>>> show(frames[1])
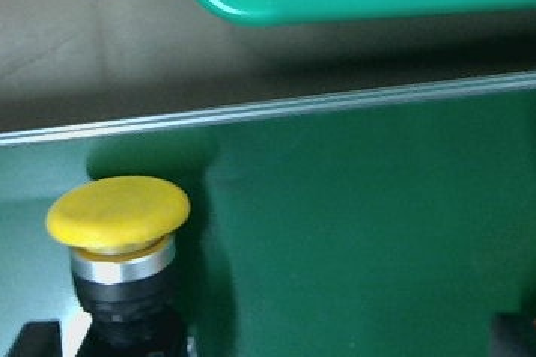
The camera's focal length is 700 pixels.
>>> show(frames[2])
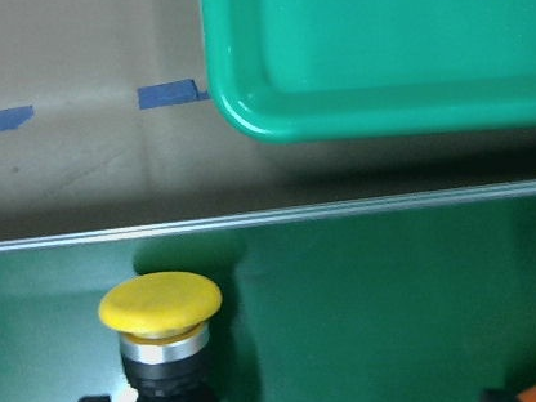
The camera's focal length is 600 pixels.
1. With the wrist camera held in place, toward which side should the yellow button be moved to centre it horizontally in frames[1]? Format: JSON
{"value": "right"}
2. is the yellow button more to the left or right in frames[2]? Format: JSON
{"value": "left"}
